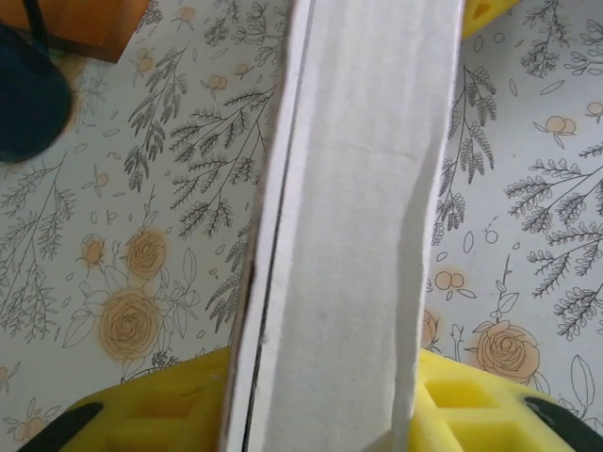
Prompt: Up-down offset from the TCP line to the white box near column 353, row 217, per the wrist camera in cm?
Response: Up 4.6 cm

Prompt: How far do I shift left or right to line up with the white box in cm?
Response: Right 0.7 cm

